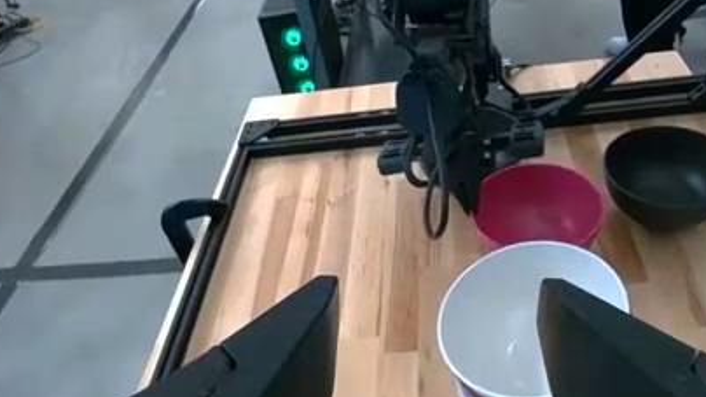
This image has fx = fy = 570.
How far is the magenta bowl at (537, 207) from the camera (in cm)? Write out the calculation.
Real span ≈ 14.6 cm
Opposite edges: (478, 202), (605, 204)
Span in pixels = √((605 − 478)² + (204 − 202)²) = 127 px
Depth = focal length × real span / span in pixels = 570 × 14.6 / 127 = 65.5 cm
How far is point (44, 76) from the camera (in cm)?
343.4
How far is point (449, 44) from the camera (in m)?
0.534
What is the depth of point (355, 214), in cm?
80.0
